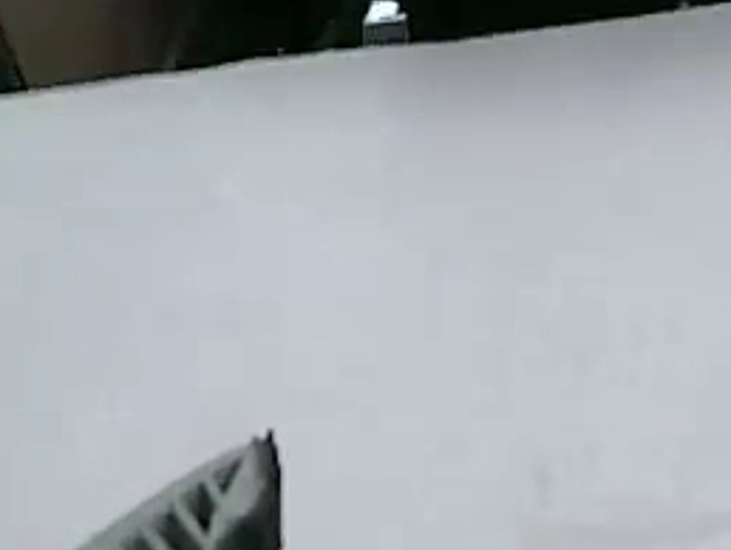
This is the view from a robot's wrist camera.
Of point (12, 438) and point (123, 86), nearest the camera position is point (12, 438).
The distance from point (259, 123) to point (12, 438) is 0.153 m.
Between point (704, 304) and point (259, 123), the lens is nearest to point (704, 304).
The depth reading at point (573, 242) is 0.388 m.
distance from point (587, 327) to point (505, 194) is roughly 0.067 m
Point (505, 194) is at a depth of 0.411 m.
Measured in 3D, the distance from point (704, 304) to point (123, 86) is 0.257 m.
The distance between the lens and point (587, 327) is 0.361 m.
